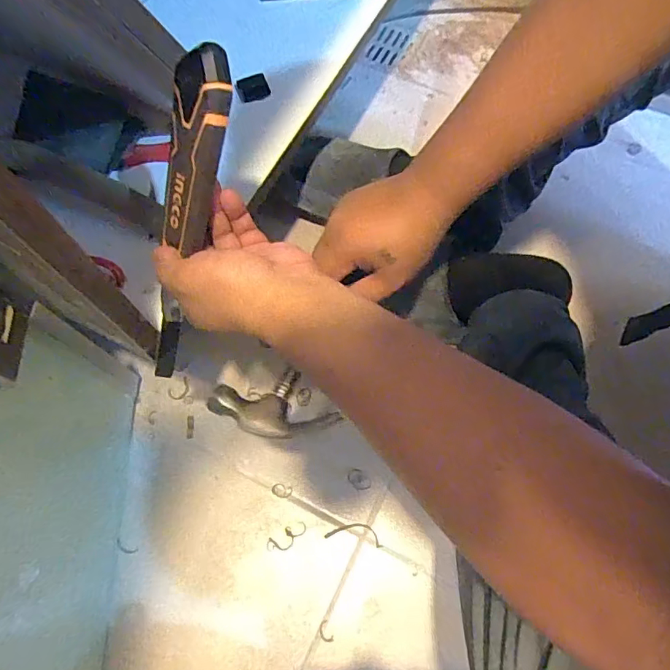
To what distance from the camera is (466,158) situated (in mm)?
348

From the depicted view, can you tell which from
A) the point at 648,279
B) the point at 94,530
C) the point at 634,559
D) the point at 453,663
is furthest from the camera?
the point at 648,279

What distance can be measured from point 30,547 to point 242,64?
545mm

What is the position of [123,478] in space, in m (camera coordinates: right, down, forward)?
(-0.228, 0.155, 0.528)

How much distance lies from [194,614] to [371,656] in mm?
178

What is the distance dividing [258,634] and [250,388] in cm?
24.5

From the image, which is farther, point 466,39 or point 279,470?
point 466,39

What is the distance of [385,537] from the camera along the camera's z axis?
510mm

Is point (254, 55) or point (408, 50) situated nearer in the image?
point (254, 55)

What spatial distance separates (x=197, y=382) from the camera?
56.6cm

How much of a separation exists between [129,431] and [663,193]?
0.74 m

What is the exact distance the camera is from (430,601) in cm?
48.5

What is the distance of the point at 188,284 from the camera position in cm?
31.0

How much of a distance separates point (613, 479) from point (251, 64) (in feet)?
1.65

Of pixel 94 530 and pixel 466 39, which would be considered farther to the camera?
pixel 466 39

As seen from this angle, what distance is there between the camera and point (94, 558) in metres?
0.50

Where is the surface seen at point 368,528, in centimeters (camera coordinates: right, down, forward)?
(3.5, 20.3, 51.3)

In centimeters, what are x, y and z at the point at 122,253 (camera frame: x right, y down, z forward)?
(-19.5, -7.5, 44.9)

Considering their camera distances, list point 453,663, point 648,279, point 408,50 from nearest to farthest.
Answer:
point 453,663
point 648,279
point 408,50

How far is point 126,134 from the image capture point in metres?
0.48

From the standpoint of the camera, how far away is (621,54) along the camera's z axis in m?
0.29

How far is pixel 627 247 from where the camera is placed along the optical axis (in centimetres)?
63.7

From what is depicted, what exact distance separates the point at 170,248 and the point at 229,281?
0.259ft
